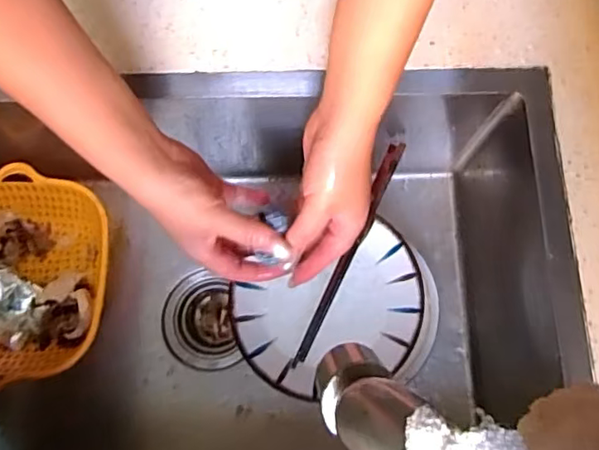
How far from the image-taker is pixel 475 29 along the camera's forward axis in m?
0.50

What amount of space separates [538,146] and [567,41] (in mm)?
105

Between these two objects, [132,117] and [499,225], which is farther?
[499,225]

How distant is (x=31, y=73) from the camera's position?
1.237 ft

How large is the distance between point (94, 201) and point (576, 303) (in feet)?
1.53

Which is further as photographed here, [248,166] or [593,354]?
[248,166]

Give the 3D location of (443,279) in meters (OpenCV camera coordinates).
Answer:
(0.166, 0.061, 0.657)

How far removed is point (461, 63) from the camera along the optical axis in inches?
19.46

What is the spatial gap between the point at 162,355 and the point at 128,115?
1.078 ft

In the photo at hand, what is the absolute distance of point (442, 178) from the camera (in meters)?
0.68

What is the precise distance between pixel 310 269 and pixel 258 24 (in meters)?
0.22

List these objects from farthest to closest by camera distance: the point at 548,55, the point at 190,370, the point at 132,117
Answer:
1. the point at 190,370
2. the point at 548,55
3. the point at 132,117

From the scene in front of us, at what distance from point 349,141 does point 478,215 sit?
0.948 feet

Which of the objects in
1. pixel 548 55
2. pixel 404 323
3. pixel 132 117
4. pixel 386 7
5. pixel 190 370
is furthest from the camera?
pixel 190 370

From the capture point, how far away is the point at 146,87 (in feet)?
1.55

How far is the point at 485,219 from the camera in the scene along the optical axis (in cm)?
64.7

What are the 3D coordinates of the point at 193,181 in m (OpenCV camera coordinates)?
(-0.080, -0.034, 0.443)

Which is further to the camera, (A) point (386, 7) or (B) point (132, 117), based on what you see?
(B) point (132, 117)

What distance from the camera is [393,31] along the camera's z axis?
1.282 feet

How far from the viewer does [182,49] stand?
501 mm

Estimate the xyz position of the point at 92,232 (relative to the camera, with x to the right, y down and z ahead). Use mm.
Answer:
(-233, 6, 673)

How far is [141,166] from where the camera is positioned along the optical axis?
16.75 inches

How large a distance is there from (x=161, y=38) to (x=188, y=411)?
388 millimetres
